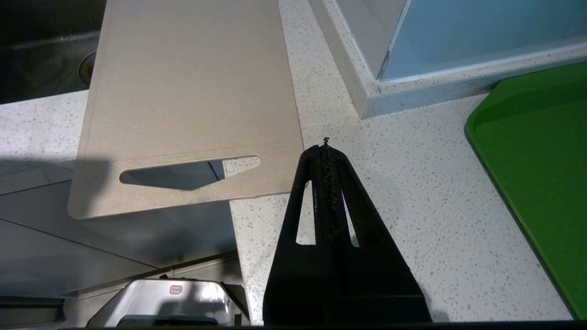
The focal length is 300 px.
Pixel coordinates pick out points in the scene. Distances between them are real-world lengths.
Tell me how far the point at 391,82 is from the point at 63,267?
87.2 centimetres

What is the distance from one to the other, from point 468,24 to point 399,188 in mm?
172

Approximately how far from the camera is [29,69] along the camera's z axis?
2.179 feet

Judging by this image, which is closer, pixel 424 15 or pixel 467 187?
pixel 424 15

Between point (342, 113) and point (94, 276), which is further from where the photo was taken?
point (94, 276)

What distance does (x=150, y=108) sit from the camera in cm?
35.5

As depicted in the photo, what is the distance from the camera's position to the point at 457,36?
0.950 ft

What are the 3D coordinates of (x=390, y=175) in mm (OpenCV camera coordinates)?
(106, 11, 320)

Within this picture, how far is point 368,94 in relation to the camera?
1.038ft

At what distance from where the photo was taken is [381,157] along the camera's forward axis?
0.329 m

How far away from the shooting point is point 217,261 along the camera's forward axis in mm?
1119

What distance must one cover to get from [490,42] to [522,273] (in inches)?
9.35

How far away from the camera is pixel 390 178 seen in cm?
31.9

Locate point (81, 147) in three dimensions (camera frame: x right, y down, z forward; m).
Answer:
(-0.240, -0.020, 0.332)

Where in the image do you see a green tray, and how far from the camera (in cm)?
[537,165], 32.7 cm

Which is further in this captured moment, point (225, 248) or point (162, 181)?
point (225, 248)

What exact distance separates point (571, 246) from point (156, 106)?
0.473 metres

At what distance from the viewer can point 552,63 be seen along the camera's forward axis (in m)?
0.349
